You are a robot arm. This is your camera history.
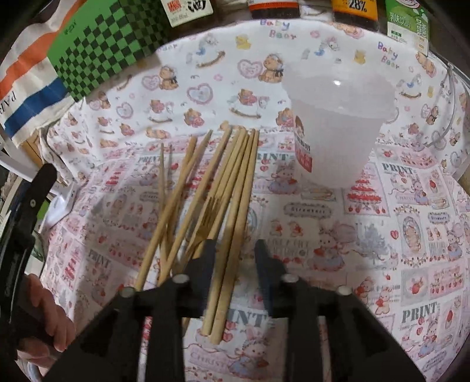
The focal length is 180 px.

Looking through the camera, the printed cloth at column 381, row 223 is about 123 mm away.
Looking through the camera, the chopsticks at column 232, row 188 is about 183 mm away.
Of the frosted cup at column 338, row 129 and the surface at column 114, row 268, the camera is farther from the surface at column 114, row 268.
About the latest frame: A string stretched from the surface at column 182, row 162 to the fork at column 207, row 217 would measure 99 mm.
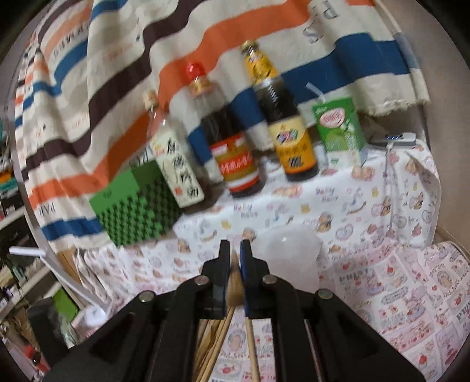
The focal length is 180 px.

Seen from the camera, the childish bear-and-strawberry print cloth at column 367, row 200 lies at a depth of 239 mm.
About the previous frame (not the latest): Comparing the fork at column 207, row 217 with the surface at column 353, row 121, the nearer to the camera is the surface at column 353, row 121.
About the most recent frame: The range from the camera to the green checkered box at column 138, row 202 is 283 mm.
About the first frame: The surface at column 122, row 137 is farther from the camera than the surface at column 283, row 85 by 165 mm.
